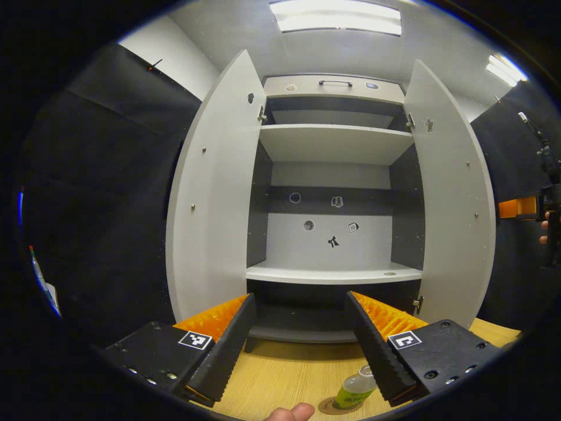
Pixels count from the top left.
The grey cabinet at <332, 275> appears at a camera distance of forty-four centimetres.
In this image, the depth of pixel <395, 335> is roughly six centimetres.
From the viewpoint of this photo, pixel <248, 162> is forty-three centimetres away.
